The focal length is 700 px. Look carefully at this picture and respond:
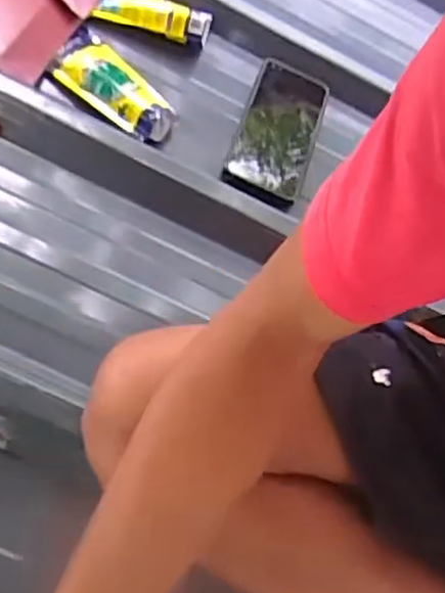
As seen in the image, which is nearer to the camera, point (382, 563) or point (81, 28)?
point (382, 563)

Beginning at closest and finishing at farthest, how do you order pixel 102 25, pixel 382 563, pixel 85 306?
pixel 382 563, pixel 85 306, pixel 102 25

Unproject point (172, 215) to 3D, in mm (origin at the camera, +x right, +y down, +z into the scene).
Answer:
(-45, -75, 650)

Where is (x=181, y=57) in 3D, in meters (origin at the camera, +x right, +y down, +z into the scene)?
(-0.043, -0.254, 0.746)

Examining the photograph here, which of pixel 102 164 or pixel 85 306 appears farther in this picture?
pixel 102 164

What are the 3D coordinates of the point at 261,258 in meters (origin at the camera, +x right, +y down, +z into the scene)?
(0.037, -0.036, 0.654)

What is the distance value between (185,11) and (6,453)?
487 millimetres

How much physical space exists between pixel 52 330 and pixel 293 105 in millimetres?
366

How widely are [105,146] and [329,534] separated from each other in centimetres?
39.8

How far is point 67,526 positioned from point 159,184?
30.7cm

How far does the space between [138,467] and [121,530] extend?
30 mm

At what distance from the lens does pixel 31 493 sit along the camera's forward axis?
50.6 cm

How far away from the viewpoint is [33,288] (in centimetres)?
58.6

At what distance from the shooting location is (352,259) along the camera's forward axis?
31.8 cm

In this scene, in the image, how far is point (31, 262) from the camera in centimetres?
59.6

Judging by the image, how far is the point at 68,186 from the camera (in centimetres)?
63.7

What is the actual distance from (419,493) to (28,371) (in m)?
0.314

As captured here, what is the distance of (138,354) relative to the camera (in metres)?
0.443

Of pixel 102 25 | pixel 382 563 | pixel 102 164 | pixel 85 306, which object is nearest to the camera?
pixel 382 563

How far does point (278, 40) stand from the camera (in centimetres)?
79.3

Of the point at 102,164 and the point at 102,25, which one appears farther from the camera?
the point at 102,25

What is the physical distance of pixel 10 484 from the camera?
506 mm

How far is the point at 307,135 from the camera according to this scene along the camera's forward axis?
0.745m
